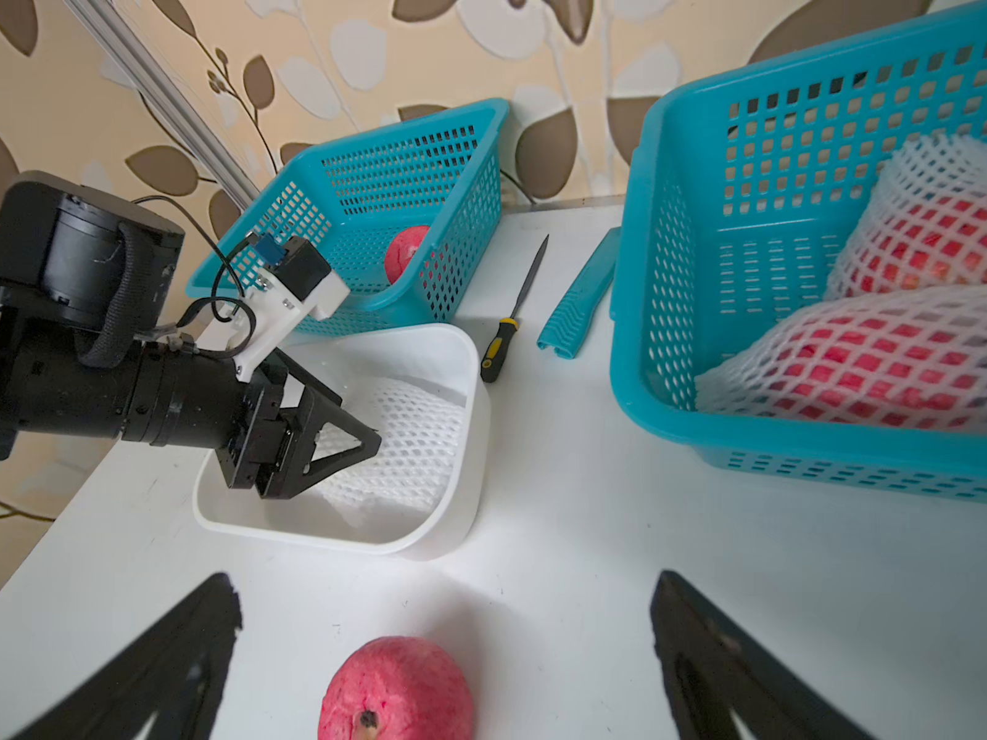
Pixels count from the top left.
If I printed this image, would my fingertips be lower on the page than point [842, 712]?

Nope

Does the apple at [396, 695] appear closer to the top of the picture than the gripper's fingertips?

Nope

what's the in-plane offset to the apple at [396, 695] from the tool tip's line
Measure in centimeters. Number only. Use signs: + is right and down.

-2.0, 13.2

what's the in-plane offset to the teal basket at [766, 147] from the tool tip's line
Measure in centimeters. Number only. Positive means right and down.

23.0, -8.4

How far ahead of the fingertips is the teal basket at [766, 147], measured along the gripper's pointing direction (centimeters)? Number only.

26.4

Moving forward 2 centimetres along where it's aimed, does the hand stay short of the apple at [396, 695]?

Yep

